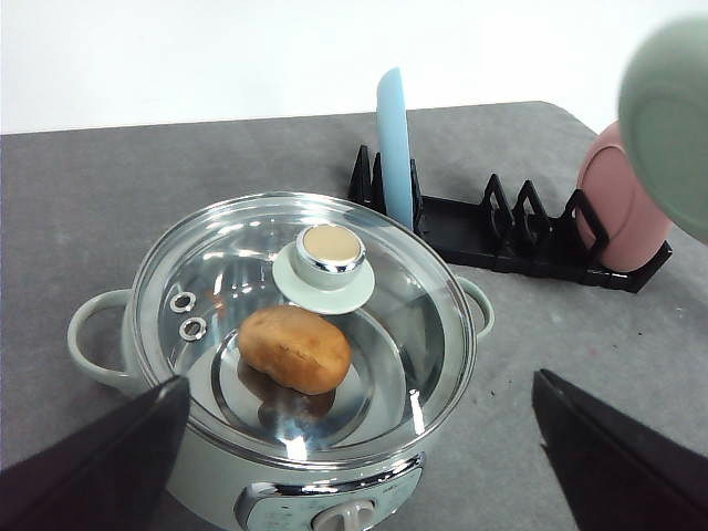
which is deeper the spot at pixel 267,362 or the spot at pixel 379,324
spot at pixel 379,324
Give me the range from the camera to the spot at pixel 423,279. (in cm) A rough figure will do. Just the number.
43
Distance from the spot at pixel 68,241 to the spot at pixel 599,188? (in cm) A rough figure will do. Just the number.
64
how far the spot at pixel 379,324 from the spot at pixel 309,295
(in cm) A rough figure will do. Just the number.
17
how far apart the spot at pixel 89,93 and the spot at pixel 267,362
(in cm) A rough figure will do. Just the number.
48
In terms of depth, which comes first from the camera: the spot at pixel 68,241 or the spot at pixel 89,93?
spot at pixel 68,241
